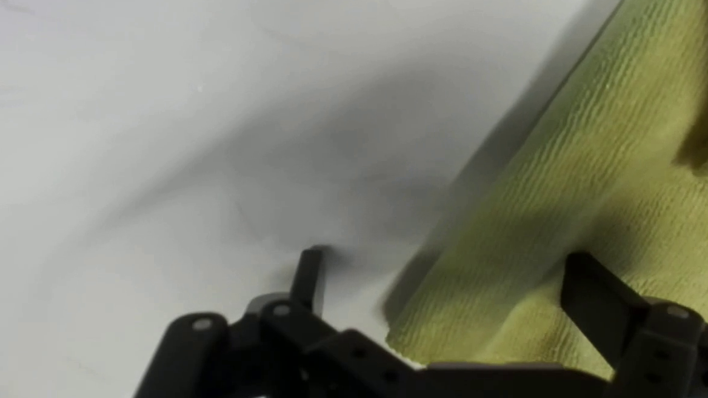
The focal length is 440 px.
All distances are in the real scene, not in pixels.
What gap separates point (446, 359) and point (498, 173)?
7.0 cm

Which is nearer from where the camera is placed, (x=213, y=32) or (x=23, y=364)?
(x=213, y=32)

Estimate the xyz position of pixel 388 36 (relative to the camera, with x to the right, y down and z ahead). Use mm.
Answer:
(11, -52, 143)

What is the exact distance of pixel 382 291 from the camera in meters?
0.17

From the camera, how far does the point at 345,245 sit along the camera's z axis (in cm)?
16.1

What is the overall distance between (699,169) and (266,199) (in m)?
0.15

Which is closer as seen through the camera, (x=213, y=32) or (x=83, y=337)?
(x=213, y=32)

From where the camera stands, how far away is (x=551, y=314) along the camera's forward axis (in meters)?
0.16

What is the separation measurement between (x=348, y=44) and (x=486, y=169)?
6.3 cm

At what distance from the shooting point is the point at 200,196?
0.516 ft

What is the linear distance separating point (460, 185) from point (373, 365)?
8.4cm

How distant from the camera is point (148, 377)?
3.54 inches

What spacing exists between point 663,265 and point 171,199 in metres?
0.18

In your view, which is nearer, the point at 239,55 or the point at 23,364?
the point at 239,55

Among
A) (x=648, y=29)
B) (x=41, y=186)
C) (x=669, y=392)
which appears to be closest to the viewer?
(x=669, y=392)

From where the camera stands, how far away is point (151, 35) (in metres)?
0.14

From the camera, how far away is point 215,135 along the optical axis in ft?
0.50

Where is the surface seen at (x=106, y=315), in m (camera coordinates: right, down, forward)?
(-0.093, 0.044, 0.169)

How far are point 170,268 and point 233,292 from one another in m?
0.02

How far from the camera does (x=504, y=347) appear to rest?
16.6 cm

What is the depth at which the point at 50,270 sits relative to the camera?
0.17 metres

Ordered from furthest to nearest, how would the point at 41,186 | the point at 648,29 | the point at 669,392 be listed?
the point at 41,186
the point at 648,29
the point at 669,392

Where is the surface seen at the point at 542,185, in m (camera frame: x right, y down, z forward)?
(0.061, -0.004, 0.143)
